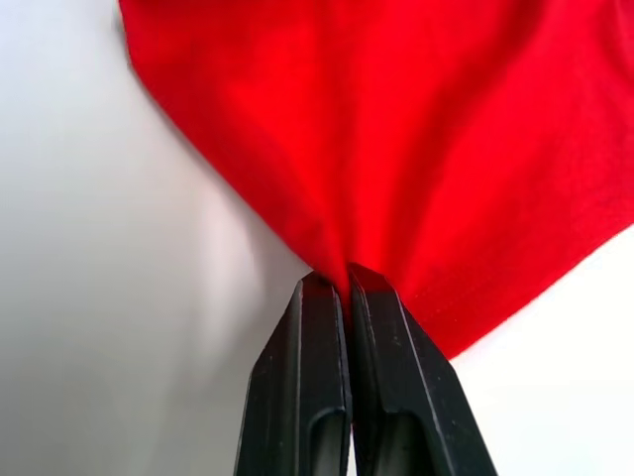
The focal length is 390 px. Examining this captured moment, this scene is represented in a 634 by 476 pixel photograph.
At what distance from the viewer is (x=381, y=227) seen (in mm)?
103

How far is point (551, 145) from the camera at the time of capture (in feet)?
0.45

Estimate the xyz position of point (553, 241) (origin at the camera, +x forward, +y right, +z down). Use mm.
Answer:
(125, 77, 2)

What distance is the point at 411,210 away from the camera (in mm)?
107

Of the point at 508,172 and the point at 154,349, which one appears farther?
the point at 508,172

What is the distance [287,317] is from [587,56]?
0.565ft

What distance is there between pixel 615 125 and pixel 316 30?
125 millimetres

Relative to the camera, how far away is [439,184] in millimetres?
111

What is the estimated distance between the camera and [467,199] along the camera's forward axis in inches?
4.52

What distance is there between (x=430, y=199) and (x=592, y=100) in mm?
99

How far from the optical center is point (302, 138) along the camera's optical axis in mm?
105

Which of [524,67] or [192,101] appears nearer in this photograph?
[192,101]

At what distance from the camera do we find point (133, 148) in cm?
10.5

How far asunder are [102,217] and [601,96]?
7.34 inches

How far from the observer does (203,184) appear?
0.346 ft

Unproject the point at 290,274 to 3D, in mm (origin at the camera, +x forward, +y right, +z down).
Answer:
(101, -7, 10)

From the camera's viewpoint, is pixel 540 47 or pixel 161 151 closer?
pixel 161 151

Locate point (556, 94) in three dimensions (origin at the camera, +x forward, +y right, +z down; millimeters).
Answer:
(146, 91, -54)

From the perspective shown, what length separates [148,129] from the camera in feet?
0.35

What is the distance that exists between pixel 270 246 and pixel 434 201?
47mm

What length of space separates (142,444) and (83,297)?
36mm
